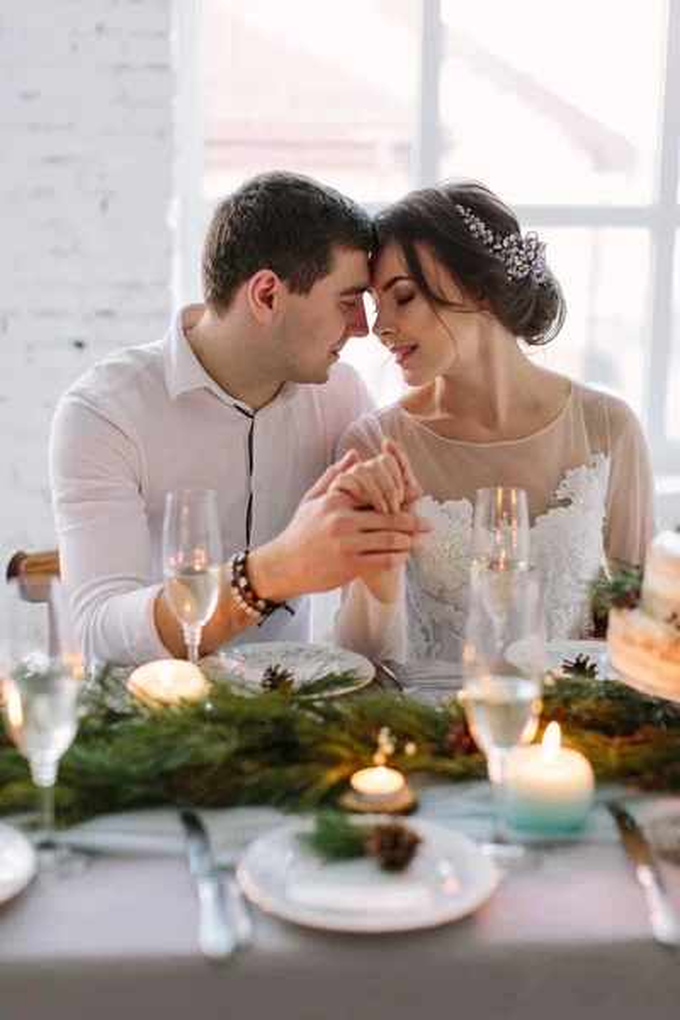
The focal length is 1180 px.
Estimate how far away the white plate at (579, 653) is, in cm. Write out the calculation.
Edges: (547, 659), (607, 659)
True size across the line of sight ≈ 8.0 cm
Size in the image = 607 − 547 = 60 px
Distance from the camera = focal length × true size / size in the image = 1180 × 8.0 / 60 = 157.3 cm
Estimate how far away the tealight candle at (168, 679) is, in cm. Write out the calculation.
Edges: (126, 686), (207, 679)
True size across the line of sight ≈ 9.0 cm
Size in the image = √((207 − 126)² + (686 − 679)²) = 81 px
Distance from the camera = focal length × true size / size in the image = 1180 × 9.0 / 81 = 131.1 cm
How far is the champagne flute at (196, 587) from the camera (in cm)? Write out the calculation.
Edges: (191, 490), (191, 661)
True size across the line of sight ≈ 20.0 cm
Size in the image = 661 − 490 = 171 px
Distance from the camera = focal length × true size / size in the image = 1180 × 20.0 / 171 = 138.0 cm
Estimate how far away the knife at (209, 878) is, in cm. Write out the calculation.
Edges: (197, 814), (218, 959)
True size across the line of sight ≈ 11.6 cm
Size in the image = √((218 − 197)² + (959 − 814)²) = 147 px
Distance from the camera = focal length × true size / size in the image = 1180 × 11.6 / 147 = 93.1 cm
